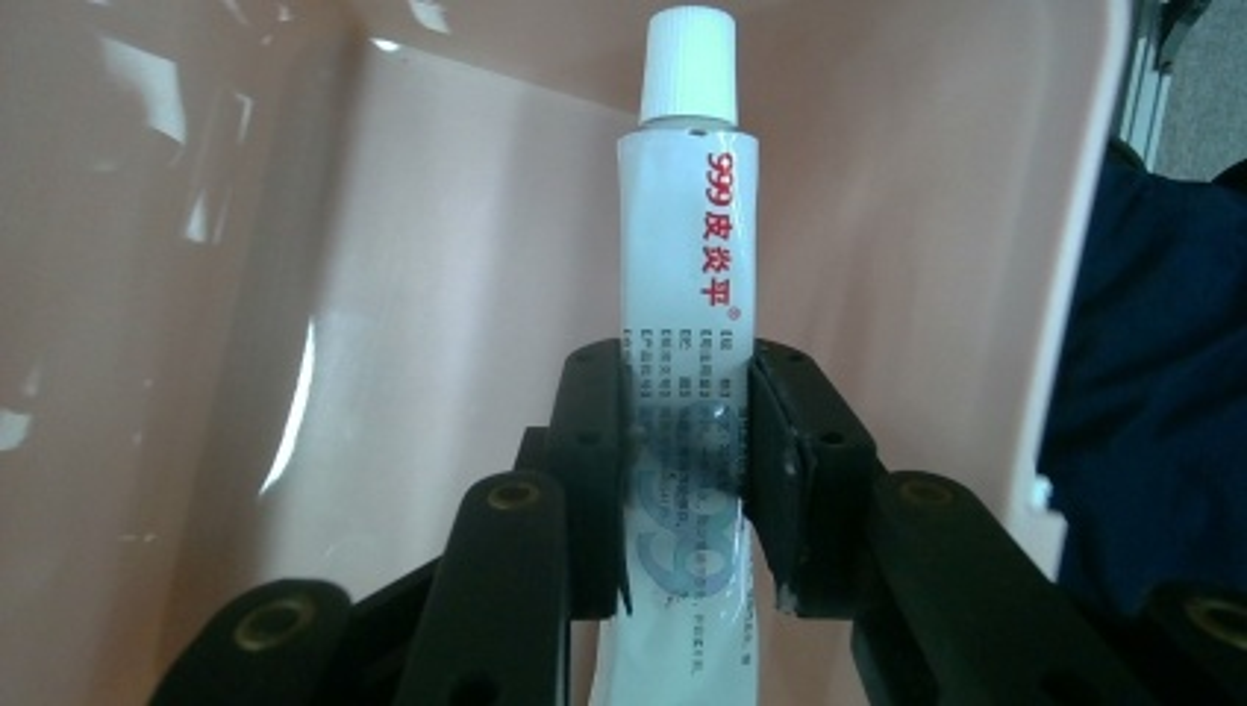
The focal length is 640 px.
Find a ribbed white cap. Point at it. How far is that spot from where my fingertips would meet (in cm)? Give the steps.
Where the fingertips would meet: at (678, 395), depth ≈ 11.4 cm
Ribbed white cap: at (689, 51), depth ≈ 9.8 cm
Forward = object depth - fingertip depth = 9.8 - 11.4 = -1.6 cm
Right of the fingertips ≈ 0.0 cm
Down from the fingertips ≈ -5.4 cm
Distance = √(forward² + right² + down²) = √((-1.6)² + 0.0² + (-5.4)²) = 5.6 cm
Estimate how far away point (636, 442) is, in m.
0.10
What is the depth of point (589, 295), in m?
0.20
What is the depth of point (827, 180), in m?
0.17
